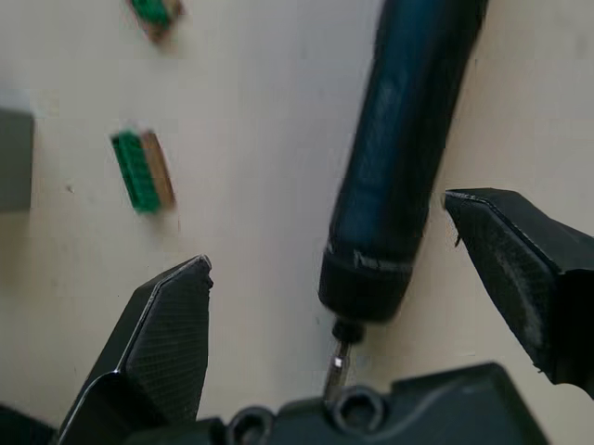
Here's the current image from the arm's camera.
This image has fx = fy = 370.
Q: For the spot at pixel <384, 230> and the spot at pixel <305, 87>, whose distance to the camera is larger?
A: the spot at pixel <305, 87>
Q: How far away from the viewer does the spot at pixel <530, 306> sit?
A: around 6.7cm
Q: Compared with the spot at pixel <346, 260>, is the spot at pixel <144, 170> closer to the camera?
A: no
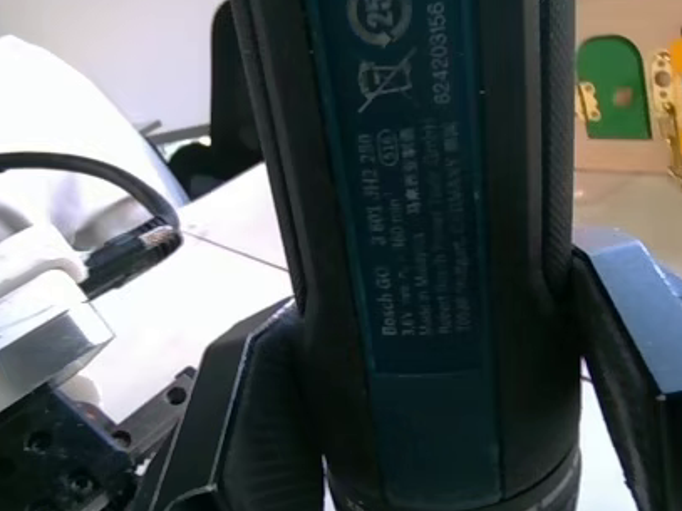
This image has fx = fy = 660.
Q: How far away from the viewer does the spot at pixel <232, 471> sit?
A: around 6.2cm
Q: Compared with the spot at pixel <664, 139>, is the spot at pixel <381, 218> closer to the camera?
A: yes
